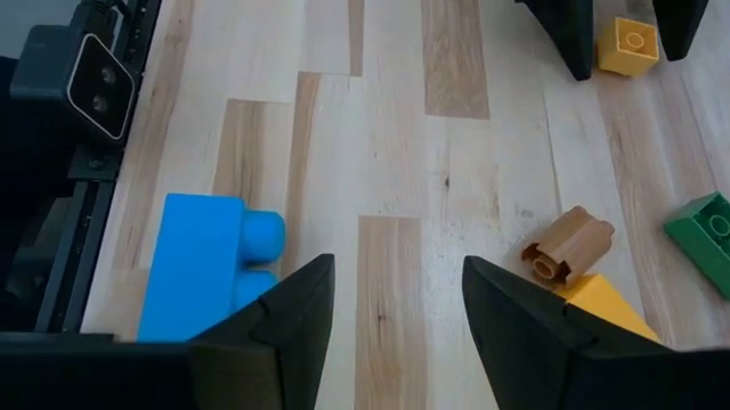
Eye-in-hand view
1. If the gripper were to line up with the blue block at [211, 268], would it shift left or right?
Left
2. If the gripper were to line up with the brown block at [564, 246], would it shift left or right?
Right
3. How far ahead of your fingertips is the blue block at [211, 268], counting only the way the gripper faces, in cm?
Approximately 5.7 centimetres
4. Is the gripper going to be short of the brown block at [564, 246] even after moving 20 centimetres in the direction it points? (yes/no)
No
